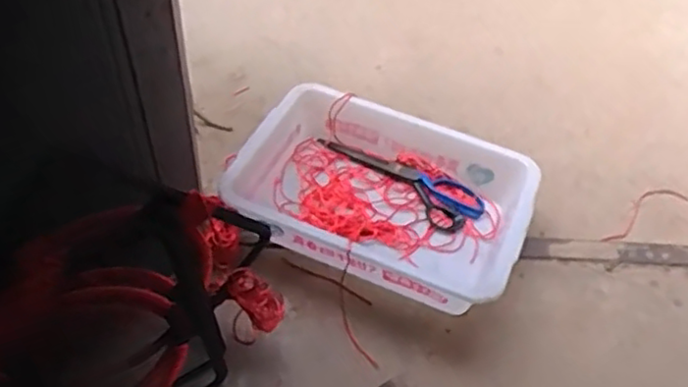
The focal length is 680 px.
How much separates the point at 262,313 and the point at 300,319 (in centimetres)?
11.2

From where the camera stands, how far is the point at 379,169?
1118 millimetres

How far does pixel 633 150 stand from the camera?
122.1 cm

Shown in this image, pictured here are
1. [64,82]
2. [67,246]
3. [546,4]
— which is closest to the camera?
[64,82]

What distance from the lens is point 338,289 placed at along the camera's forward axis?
980mm

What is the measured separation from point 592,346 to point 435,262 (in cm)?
25.0

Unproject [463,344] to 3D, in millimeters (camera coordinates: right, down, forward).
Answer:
(167, 211, 958)

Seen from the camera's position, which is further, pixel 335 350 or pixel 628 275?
pixel 628 275

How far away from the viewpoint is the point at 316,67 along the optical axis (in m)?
1.265

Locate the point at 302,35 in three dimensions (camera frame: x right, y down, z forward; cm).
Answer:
(-7.8, -29.5, 129.2)

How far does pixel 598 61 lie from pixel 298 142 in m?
0.636

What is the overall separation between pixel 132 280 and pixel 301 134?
48.6 cm

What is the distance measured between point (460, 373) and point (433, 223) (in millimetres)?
226

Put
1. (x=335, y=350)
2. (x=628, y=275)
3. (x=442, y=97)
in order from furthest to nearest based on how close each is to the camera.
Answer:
(x=442, y=97)
(x=628, y=275)
(x=335, y=350)

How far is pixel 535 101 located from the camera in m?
1.265

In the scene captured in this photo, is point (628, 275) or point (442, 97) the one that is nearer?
point (628, 275)

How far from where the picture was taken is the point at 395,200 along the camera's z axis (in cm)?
107.0

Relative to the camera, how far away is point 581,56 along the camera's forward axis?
1363 mm

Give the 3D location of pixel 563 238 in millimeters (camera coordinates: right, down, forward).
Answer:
(344, 70, 1086)

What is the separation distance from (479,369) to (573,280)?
203 mm

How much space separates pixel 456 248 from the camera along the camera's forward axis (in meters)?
1.030

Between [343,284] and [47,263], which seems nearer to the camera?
[47,263]

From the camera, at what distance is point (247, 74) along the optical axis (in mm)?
1239
